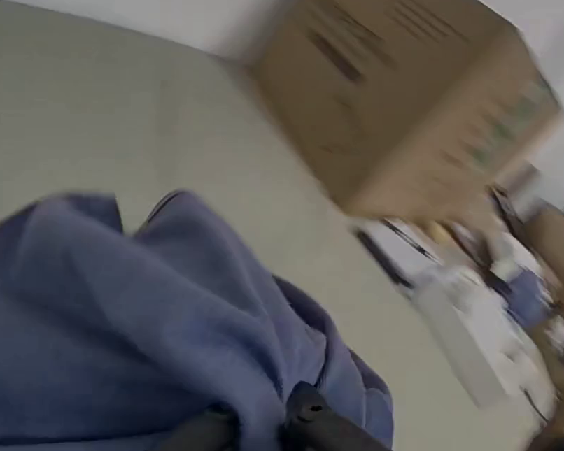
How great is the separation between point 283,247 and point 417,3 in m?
0.552

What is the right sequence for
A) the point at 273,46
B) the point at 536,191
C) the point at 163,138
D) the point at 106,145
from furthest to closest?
the point at 536,191
the point at 273,46
the point at 163,138
the point at 106,145

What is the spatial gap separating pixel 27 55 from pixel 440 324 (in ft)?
2.925

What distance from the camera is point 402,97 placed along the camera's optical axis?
2.333 ft

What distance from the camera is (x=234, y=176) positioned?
0.662 meters

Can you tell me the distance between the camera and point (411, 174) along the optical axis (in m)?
0.786

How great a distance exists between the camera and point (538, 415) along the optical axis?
718 millimetres

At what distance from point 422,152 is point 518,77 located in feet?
0.841

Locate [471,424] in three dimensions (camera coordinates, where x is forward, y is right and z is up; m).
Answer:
(0.569, 0.320, -0.336)

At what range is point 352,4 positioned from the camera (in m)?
0.809

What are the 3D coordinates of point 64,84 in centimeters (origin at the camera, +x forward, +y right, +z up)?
(56.6, -35.9, 23.3)

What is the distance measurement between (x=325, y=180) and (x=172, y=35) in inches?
21.65

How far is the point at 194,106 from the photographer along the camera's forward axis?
756 millimetres

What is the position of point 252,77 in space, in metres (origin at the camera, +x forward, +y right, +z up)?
(1.058, -0.082, 0.414)

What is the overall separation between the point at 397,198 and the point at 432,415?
0.462m

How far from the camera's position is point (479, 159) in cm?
86.5

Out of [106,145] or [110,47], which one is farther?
[110,47]

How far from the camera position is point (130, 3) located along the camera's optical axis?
0.805 m

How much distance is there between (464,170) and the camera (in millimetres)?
871

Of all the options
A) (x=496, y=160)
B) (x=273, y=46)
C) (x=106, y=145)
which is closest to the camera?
(x=106, y=145)

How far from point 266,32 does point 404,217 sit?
0.628m

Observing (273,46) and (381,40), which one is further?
(273,46)
